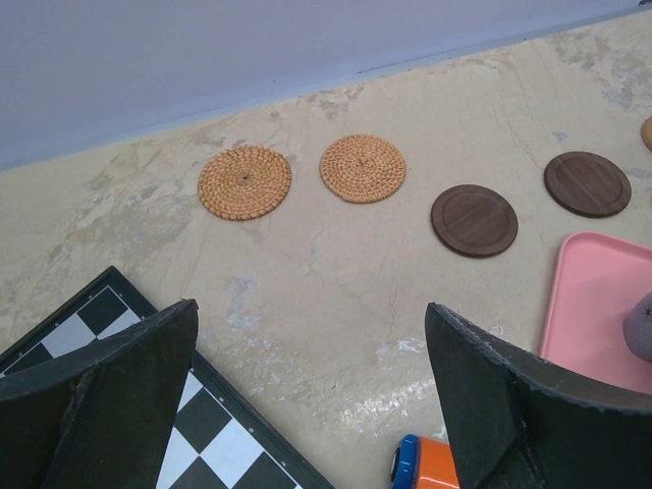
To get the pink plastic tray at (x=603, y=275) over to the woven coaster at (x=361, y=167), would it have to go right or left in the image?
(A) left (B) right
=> (A)
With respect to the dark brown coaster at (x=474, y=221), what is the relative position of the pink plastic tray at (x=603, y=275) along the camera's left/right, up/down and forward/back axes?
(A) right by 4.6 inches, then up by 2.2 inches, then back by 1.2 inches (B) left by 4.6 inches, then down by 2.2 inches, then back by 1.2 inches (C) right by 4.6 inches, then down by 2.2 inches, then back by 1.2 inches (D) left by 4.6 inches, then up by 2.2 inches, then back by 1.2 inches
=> (C)
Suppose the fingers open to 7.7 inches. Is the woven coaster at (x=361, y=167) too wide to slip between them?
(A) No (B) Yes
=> (A)
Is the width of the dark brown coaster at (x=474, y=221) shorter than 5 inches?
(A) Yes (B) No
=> (A)
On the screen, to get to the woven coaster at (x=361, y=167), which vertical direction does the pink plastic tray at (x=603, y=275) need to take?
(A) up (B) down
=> (A)
